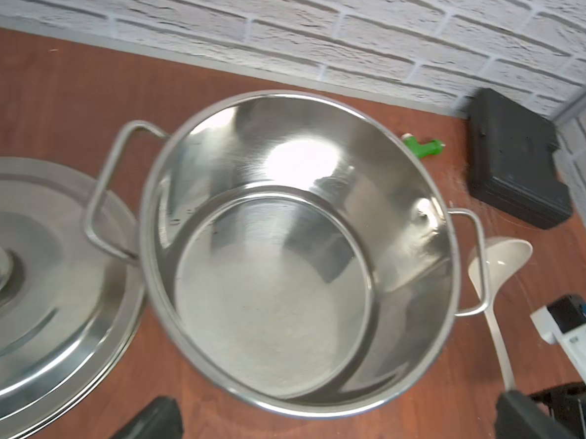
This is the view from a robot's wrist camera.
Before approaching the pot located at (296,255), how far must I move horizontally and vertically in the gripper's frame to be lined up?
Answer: 57 millimetres to the left and 145 millimetres down
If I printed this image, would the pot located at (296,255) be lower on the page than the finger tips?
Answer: no
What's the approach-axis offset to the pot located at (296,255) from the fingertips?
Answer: roughly 290 millimetres
